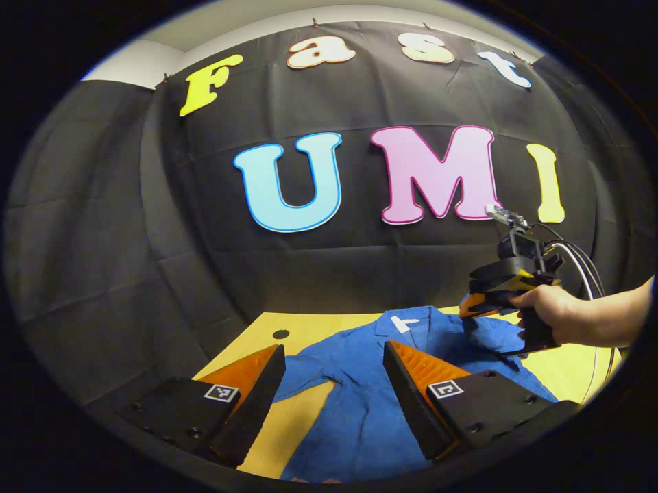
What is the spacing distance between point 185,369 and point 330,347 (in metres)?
0.677

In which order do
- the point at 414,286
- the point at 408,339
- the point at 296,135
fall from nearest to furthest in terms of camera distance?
1. the point at 408,339
2. the point at 296,135
3. the point at 414,286

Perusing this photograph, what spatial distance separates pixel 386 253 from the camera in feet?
2.119

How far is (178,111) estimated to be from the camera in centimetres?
58.4

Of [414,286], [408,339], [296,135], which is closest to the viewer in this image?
[408,339]

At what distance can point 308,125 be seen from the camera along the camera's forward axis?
554 millimetres

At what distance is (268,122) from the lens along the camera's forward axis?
0.566 meters

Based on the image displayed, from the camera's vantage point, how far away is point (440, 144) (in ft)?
1.632

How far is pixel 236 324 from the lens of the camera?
84.9 cm

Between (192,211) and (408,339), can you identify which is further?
(192,211)

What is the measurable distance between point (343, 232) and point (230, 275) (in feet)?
1.596

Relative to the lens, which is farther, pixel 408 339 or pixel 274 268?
pixel 274 268

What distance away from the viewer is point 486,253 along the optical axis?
571mm

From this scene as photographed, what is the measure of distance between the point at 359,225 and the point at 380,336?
0.353m

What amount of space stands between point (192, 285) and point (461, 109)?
1.167 m

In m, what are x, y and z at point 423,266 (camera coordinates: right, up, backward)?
(0.295, -0.068, -0.634)

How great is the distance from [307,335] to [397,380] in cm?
53.5

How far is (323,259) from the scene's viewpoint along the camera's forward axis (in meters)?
0.692

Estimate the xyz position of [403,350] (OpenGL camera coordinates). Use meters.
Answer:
(0.049, -0.077, -0.123)

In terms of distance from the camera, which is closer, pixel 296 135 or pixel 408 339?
pixel 408 339

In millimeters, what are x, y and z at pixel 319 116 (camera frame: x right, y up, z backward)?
(-27, 433, -539)

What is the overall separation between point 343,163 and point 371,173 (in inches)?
3.44

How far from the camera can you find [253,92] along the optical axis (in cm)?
53.1
